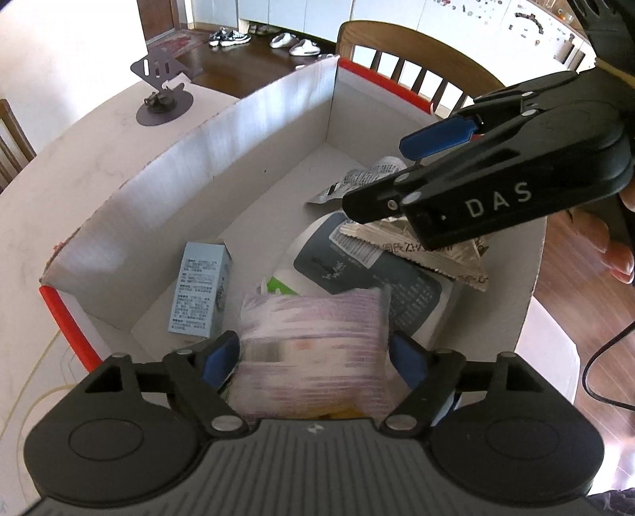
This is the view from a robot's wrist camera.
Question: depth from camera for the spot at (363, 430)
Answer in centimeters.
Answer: Roughly 5.7 cm

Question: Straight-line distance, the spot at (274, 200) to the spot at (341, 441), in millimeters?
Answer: Roughly 248 mm

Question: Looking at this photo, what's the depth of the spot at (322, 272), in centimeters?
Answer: Roughly 17.9 cm

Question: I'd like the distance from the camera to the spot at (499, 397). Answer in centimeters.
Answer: Roughly 6.1 cm

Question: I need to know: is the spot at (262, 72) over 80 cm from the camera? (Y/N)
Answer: Y

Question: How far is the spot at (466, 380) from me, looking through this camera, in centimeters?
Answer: Roughly 8.4 cm

